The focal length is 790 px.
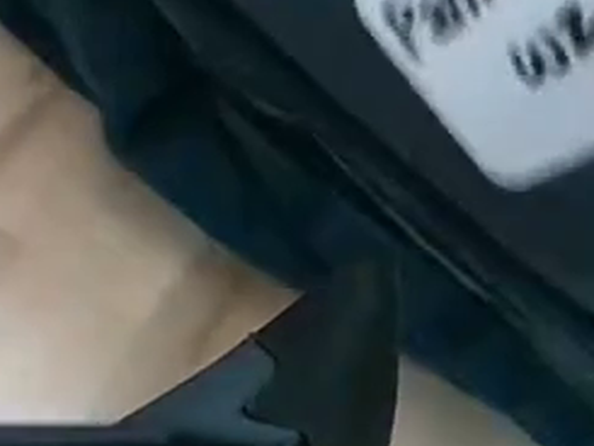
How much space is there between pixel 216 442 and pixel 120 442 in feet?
0.059

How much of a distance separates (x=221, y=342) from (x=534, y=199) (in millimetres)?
64

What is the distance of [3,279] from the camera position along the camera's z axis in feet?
0.450

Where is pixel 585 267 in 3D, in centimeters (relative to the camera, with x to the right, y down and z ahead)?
(4.5, 0.7, 11.9)

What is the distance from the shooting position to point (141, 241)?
0.150 m

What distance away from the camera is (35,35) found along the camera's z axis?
15.4 cm

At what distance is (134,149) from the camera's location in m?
0.148

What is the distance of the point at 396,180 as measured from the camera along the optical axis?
12.9 centimetres

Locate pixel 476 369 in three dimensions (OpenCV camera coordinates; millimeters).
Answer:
(33, 27, 144)

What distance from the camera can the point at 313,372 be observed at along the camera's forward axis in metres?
0.078

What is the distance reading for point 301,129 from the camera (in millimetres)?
134

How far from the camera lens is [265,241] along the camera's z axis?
5.81 inches

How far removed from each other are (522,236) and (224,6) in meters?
0.062

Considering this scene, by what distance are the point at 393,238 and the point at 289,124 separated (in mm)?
27

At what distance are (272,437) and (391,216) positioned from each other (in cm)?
7.3

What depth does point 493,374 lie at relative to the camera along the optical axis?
0.143 metres

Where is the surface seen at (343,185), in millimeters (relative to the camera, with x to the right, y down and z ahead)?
(9, -7, 138)
